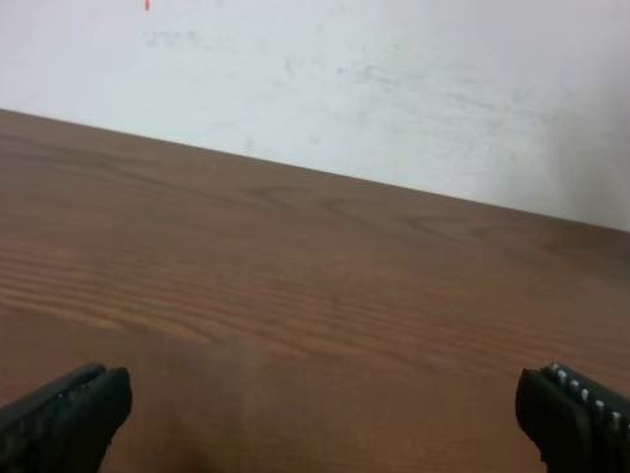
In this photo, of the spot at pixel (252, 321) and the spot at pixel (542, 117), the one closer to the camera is the spot at pixel (252, 321).
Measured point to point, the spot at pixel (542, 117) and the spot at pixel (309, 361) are 48.7 centimetres apart.
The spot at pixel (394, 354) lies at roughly 34.3 centimetres from the camera.
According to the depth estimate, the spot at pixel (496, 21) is 51.9 centimetres from the camera.
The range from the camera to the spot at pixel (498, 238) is 55.8 centimetres.
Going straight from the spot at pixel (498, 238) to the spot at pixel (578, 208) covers 20.0 centimetres.
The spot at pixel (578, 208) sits 65.3 centimetres from the camera.
